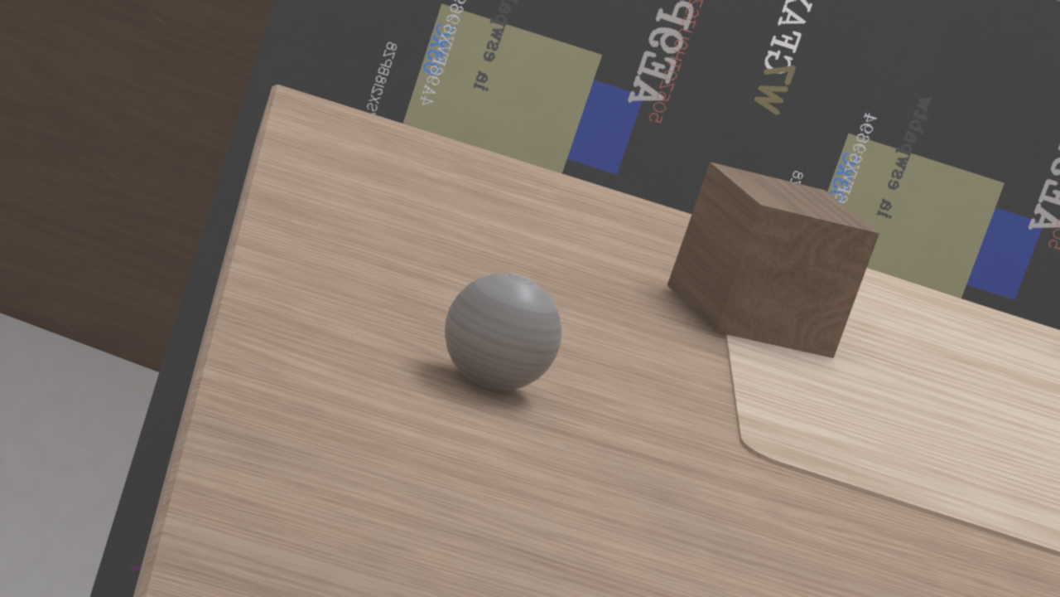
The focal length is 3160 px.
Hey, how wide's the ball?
3.9 cm
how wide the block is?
7.5 cm
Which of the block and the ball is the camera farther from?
The block
